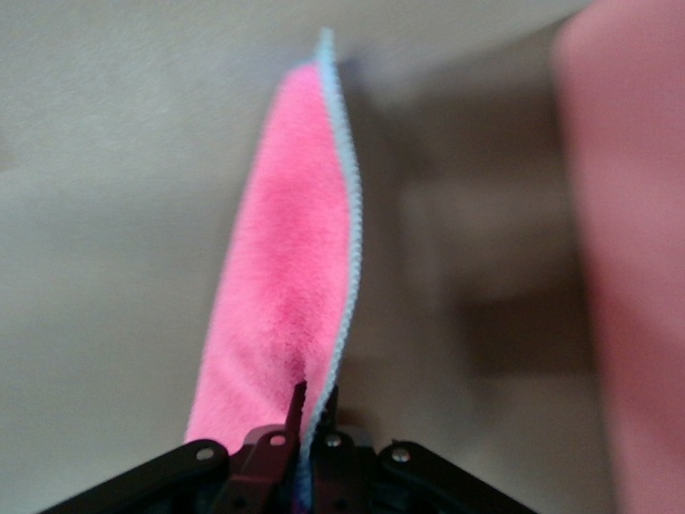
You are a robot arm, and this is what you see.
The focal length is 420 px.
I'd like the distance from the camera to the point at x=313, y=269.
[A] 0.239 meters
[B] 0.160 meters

B

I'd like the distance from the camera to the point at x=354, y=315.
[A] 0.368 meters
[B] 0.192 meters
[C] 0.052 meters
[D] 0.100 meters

B

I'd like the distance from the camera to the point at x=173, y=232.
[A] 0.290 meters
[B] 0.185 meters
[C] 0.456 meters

B

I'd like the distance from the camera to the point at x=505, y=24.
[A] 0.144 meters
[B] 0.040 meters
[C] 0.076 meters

A

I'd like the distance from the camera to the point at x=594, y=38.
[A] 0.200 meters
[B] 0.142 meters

B

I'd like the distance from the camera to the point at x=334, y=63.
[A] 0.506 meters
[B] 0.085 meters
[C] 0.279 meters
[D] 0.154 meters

D

